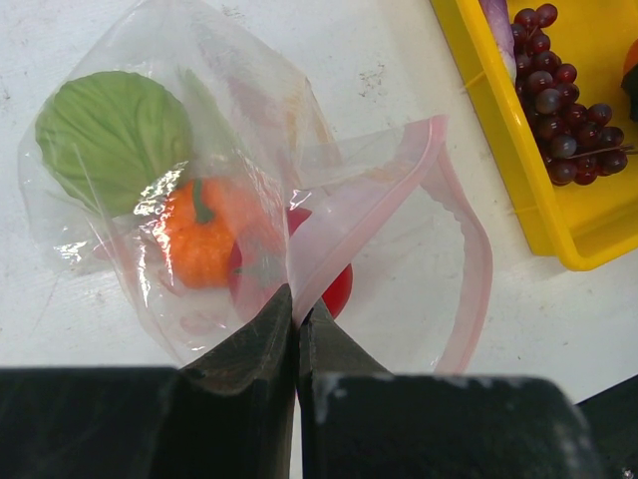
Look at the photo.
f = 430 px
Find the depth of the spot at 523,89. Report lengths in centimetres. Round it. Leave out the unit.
37
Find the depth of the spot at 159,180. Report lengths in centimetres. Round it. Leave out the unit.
29
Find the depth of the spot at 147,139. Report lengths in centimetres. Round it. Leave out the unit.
29
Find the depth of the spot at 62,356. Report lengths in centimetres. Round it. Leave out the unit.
33
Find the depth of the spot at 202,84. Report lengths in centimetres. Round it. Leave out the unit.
34
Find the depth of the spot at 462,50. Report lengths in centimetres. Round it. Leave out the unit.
39
